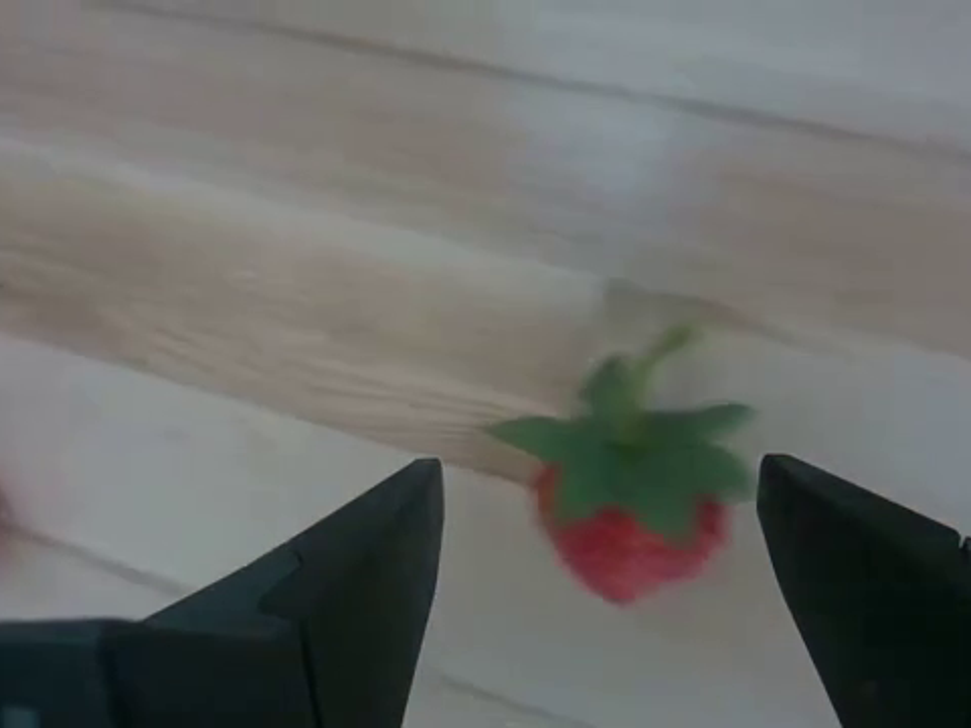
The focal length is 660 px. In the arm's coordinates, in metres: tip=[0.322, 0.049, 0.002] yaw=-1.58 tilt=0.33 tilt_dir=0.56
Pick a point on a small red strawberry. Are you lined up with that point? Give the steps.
Small red strawberry: at (630, 506)
Spot straight below the gripper: (603, 479)
Error right in the picture ≈ 0.005 m
Error up in the picture ≈ -0.001 m
Picture right, in the arm's axes = (cos(yaw), sin(yaw)) = (cos(-1.58), sin(-1.58)) = (-0.009, -1.000)
Picture up, in the arm's axes = (-sin(yaw), cos(yaw)) = (1.000, -0.009)
Move = error right × picture right + error up × picture up = 0.005 × (-0.009, -1.000) + (-0.001) × (1.000, -0.009) = (-0.001, -0.005) m
New position = tip + move = (0.322, 0.049) + (-0.001, -0.005) = (0.321, 0.044) m
Distance to move = √((-0.001)² + (-0.005)²) = 0.005 m
Lined up (within 0.02 m)? 0.005 < 0.02, so yes
